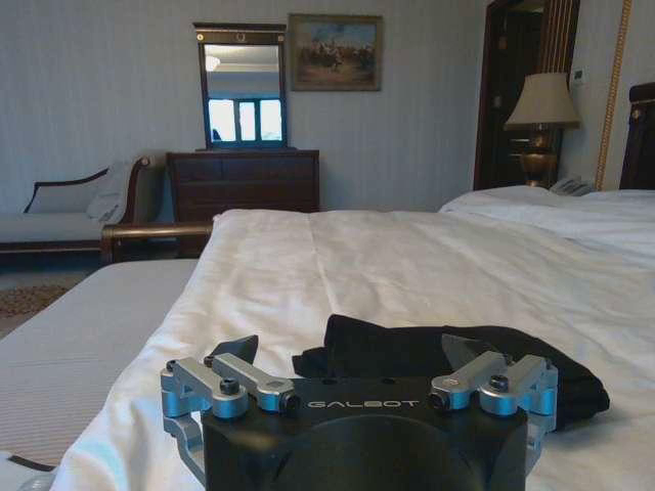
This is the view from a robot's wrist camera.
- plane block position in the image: no plane block in view
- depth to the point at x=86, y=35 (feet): 10.4
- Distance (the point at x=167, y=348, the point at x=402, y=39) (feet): 12.1
